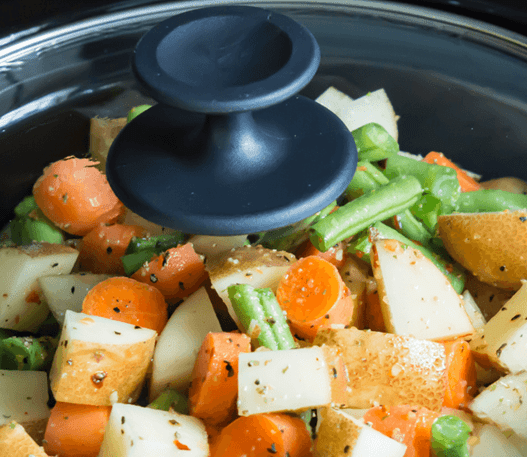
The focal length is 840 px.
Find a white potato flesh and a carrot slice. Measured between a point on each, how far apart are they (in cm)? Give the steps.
White potato flesh: pixel (182, 343), depth ≈ 23.5 cm
Carrot slice: pixel (217, 377), depth ≈ 22.1 cm
Offset across the image ≈ 1.3 cm
Depth offset = 23.5 − 22.1 = 1.4 cm
Straight-line distance = √(offset across the image² + depth offset²) = √(1.3² + 1.4²) = 1.9 cm
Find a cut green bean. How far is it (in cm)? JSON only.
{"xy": [366, 211], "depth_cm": 25.8}
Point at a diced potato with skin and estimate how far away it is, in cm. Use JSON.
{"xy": [389, 368], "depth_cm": 22.1}
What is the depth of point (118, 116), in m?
0.328
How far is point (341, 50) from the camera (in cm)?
34.3
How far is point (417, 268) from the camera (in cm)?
24.4
